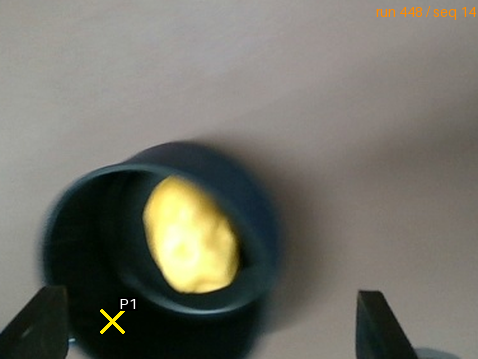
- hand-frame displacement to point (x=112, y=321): left by 9.2 centimetres, then down by 12.0 centimetres, then forward by 20.3 centimetres
